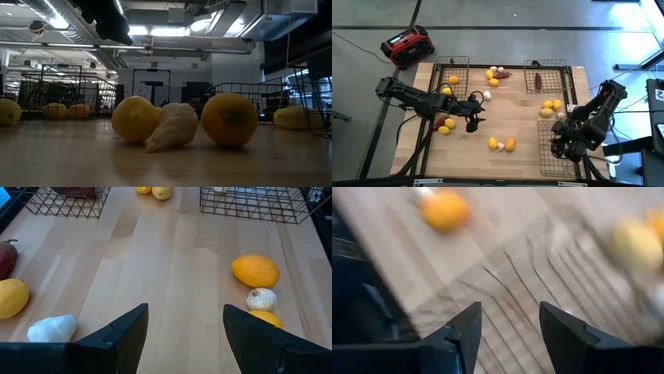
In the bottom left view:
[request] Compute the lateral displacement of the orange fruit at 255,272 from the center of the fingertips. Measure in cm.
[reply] 13.7 cm to the right
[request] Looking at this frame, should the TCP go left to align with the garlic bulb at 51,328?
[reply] yes
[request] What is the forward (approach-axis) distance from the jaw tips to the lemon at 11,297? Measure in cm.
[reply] 13.5 cm
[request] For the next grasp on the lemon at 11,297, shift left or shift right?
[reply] left
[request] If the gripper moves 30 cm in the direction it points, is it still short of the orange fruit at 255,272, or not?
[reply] no
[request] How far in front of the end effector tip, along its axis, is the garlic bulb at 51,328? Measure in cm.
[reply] 8.9 cm
